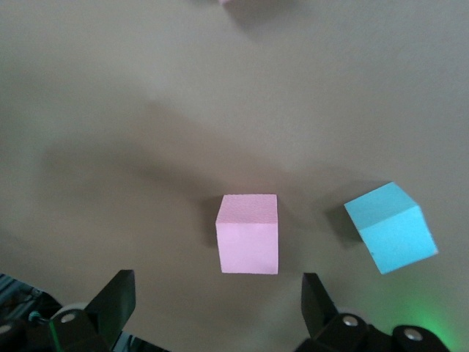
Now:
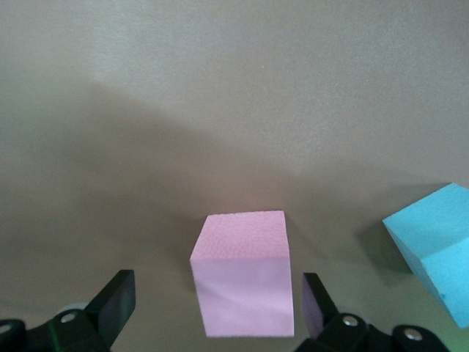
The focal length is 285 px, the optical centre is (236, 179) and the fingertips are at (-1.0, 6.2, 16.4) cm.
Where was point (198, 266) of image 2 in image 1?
[219, 228]
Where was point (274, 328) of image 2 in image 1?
[265, 270]
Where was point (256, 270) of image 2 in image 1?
[256, 233]
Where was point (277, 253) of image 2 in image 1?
[270, 222]
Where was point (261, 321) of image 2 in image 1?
[258, 265]
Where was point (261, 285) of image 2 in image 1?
[259, 243]
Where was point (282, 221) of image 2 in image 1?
[275, 201]
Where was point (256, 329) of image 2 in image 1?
[254, 269]
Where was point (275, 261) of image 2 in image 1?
[269, 228]
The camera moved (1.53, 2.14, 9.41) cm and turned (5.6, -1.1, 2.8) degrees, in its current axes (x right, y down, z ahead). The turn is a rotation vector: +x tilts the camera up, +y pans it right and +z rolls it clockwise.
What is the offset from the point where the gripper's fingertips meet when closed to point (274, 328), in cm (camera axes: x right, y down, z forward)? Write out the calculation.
Match in image 1: (265, 270)
Lens distortion: small
With the camera's turn undone = (265, 270) rotated by (-5.6, 1.1, -2.8) degrees = (277, 300)
Disparity in y = 300 - 328 = -28 px
Pixels from centre = 300 - 179 = 121 px
Depth = (focal length * move down - pixels from centre * move ahead) / disparity = (285 * 2.14 - 121 * 9.41) / (-28) = (609.9 - 1138.61) / (-28) = -528.71 / (-28) = 18.9 cm
Right of the camera = (x - centre x) * depth / focal length = (274 - 236) * 18.9 / 285 = 2.5 cm
Down from the camera = (y - centre y) * depth / focal length = (328 - 179) * 18.9 / 285 = 9.9 cm
Offset = (right, down, depth) - fingertips = (2.5, 9.9, 18.9) - (-1.0, 6.2, 16.4) = (3.5, 3.7, 2.5) cm
Would closing now pinch that exact spot? no
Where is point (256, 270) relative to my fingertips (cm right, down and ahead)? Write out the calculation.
Match in image 1: (256, 233)
Lens distortion: small, but there's too little parallax to triangulate reliably
Depth ~ 16.7 cm
Right of the camera = (x - centre x) * depth / focal length = (256 - 236) * 16.7 / 285 = 1.2 cm
Down from the camera = (y - centre y) * depth / focal length = (270 - 179) * 16.7 / 285 = 5.3 cm
Offset = (right, down, depth) - fingertips = (1.2, 5.3, 16.7) - (-1.0, 6.2, 16.4) = (2.2, -0.9, 0.3) cm
Would closing now pinch that exact spot? maybe
